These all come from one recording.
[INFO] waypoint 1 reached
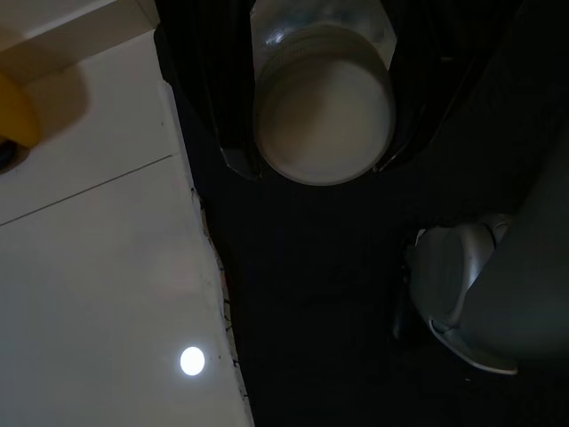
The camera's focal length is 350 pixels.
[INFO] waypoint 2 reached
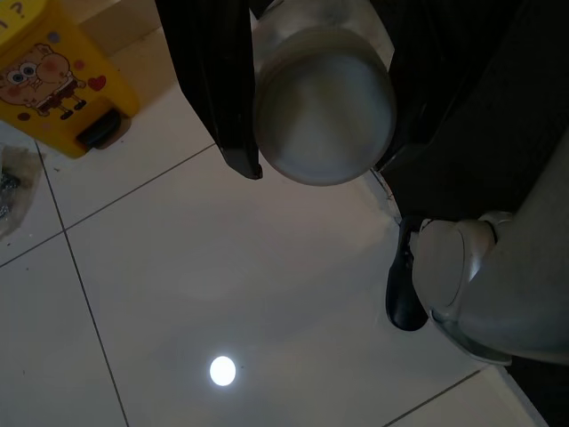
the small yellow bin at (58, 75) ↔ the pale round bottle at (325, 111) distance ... 58.8cm
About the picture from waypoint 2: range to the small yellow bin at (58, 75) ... 52.0cm
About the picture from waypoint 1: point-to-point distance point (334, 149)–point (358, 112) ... 1.1cm
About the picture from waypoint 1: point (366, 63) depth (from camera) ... 8.0cm
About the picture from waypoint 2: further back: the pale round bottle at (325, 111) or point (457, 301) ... point (457, 301)
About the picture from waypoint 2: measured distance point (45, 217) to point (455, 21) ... 78.9cm
